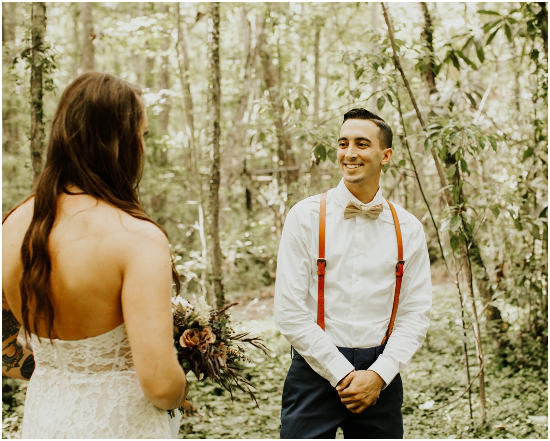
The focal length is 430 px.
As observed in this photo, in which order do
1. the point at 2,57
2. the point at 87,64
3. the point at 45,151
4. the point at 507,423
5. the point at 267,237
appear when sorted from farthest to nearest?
the point at 267,237 → the point at 87,64 → the point at 2,57 → the point at 45,151 → the point at 507,423

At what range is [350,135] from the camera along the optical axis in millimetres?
2170

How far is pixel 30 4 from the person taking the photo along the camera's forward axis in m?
3.85

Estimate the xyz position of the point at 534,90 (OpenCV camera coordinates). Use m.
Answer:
(2.49, -1.25, 4.12)

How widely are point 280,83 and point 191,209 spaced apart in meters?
4.54

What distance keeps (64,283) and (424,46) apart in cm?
340

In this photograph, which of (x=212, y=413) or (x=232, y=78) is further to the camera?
(x=232, y=78)

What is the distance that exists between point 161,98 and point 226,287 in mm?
4052

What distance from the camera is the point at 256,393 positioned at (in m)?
4.39

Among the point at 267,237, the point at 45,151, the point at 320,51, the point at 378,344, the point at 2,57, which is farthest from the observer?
the point at 320,51

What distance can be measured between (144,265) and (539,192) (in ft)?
14.3

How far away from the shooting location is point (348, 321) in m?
2.03

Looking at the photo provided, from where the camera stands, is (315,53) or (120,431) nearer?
(120,431)

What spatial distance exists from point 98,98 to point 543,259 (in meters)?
4.38

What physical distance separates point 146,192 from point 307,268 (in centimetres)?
642

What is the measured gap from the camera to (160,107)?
25.4 feet

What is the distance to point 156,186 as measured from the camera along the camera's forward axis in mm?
9695

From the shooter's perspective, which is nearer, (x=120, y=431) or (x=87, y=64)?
(x=120, y=431)

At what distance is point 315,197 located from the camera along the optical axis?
222 centimetres

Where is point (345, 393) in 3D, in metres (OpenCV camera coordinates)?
(0.31, 0.76, 1.89)

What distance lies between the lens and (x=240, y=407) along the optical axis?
4.29m

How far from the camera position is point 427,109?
3582 millimetres

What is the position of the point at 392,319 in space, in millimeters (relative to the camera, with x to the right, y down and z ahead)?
(571, 482, 2086)
